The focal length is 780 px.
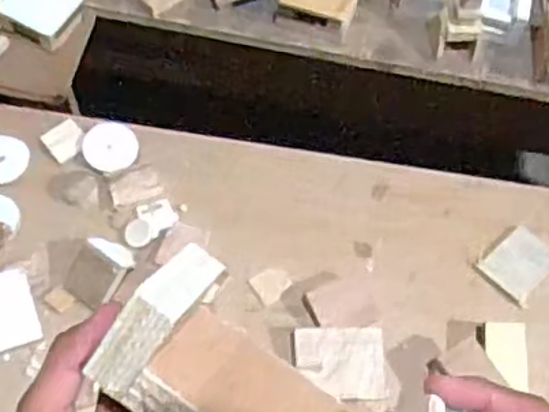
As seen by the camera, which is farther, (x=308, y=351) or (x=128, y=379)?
(x=308, y=351)

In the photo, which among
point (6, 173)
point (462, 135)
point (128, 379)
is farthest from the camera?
point (462, 135)

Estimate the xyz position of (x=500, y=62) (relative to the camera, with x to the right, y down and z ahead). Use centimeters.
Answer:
(25.6, -16.3, 88.1)

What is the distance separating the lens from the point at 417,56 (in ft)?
2.882

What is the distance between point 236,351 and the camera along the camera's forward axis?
1.049 ft

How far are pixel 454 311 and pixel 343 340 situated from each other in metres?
0.117

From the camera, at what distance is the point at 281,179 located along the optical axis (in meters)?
0.826

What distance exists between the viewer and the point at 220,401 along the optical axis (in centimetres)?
28.6

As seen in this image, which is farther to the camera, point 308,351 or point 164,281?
point 308,351

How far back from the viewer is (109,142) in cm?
83.5

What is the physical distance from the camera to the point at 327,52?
904 millimetres

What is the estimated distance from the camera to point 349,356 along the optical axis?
2.426 feet

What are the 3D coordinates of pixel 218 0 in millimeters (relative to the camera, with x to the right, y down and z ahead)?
(-64, -236, 901)

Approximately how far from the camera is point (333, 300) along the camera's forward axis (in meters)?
0.769

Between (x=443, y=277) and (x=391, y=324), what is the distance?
0.076m

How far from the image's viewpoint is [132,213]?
0.803 m

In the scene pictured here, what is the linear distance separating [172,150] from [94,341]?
1.837ft

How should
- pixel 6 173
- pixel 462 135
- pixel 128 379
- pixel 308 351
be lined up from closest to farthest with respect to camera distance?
pixel 128 379
pixel 308 351
pixel 6 173
pixel 462 135

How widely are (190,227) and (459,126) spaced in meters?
0.398

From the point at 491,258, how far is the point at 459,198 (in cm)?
7.1

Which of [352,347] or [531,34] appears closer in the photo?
[352,347]

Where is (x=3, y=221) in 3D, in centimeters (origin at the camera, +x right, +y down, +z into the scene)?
(-27.0, 1.6, 78.5)

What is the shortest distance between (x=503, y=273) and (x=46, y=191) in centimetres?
47.4
